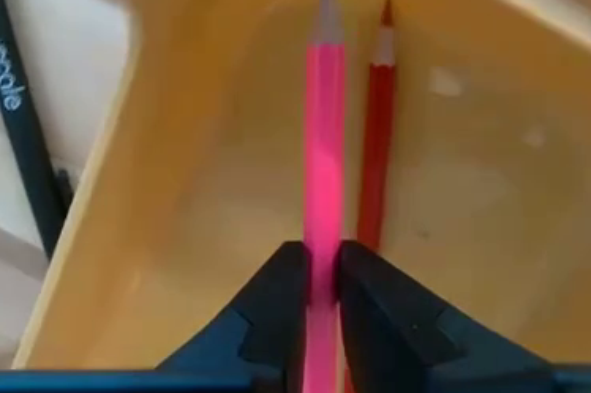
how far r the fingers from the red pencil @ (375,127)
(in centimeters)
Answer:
5.2 centimeters
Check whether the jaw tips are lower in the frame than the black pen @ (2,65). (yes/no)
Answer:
Yes
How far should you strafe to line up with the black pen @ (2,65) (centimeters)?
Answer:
9.0 centimeters left
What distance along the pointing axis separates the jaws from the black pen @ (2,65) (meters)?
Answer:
0.053 meters
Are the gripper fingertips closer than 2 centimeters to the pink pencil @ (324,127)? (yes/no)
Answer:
No
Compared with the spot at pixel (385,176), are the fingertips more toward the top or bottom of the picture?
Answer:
Bottom
